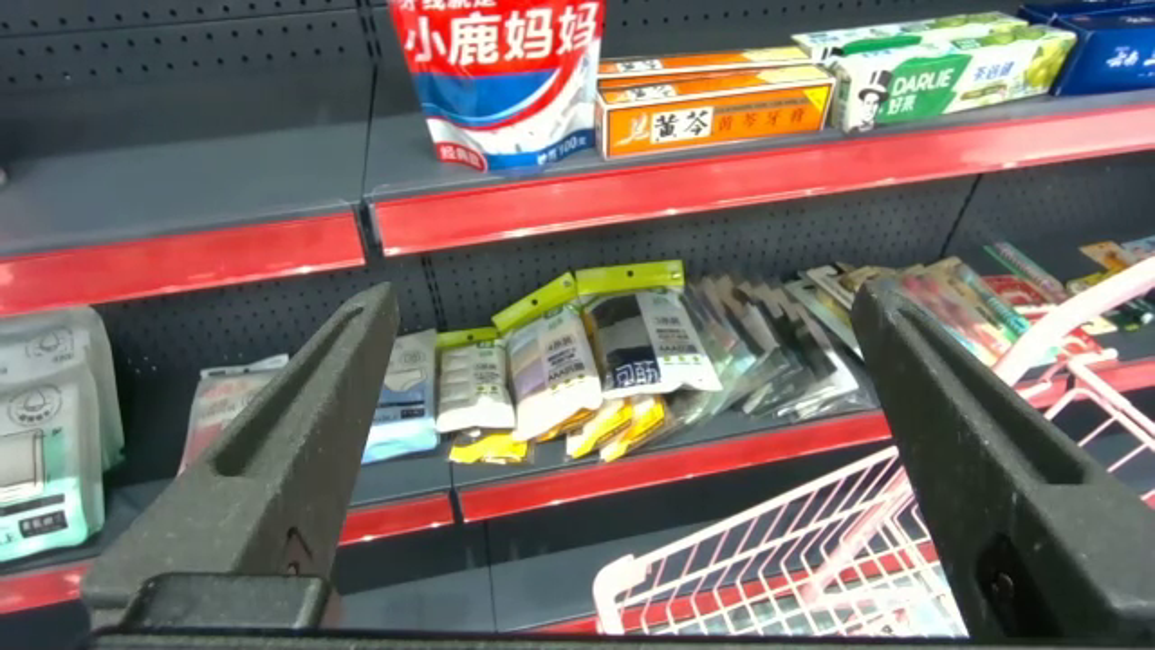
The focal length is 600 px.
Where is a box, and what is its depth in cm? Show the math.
Position in the image: (767, 102)
Opposite edges: (595, 126), (830, 95)
Span in the image = sqrt((830 - 595)^2 + (126 - 95)^2) = 237 px
True span: about 18.9 cm
Distance from the camera = focal length * true span / span in the image = 600 * 18.9 / 237 = 47.8 cm
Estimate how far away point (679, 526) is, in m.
1.114
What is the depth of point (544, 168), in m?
0.446
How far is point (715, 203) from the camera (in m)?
0.473
